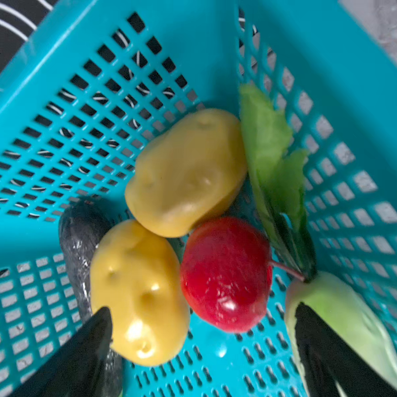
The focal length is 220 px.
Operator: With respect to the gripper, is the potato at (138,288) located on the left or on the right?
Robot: left
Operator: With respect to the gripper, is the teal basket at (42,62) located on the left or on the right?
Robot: left
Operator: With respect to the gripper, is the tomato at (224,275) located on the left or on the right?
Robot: right
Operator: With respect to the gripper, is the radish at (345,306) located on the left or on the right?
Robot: right
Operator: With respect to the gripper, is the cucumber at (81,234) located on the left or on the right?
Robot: left
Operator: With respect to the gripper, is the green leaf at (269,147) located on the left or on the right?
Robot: right
